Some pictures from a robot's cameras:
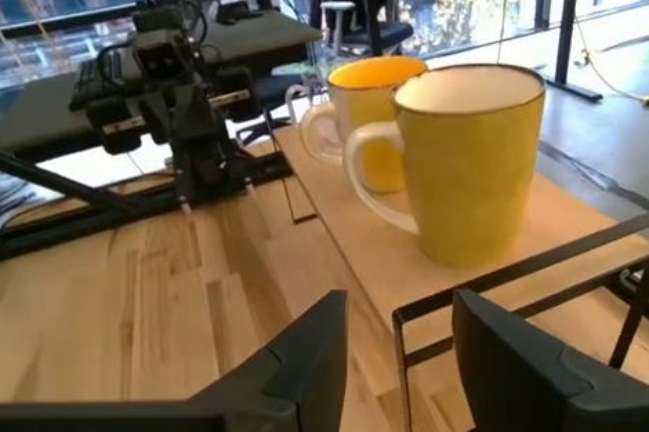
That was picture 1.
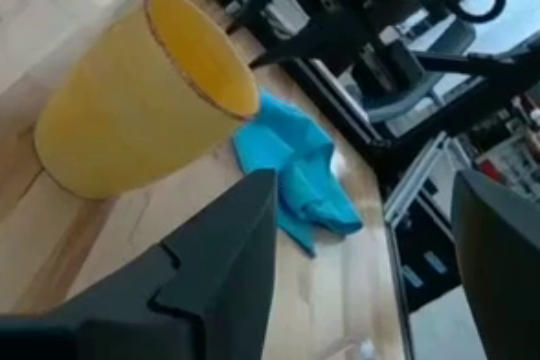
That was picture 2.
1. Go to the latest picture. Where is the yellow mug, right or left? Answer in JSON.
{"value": "left"}
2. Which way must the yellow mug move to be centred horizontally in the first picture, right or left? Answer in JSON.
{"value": "left"}
